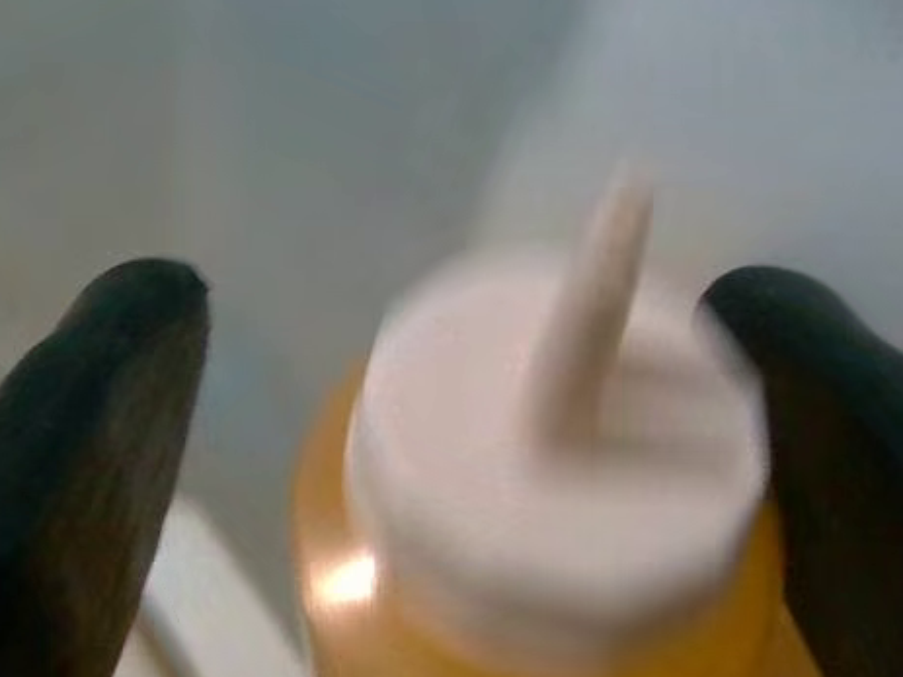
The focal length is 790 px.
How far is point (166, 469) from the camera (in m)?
0.08
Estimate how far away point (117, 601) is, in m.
0.07
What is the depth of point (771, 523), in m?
0.08
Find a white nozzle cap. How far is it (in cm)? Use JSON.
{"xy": [556, 447], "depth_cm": 6.9}
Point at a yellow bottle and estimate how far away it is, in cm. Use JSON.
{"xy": [478, 613], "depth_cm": 6.4}
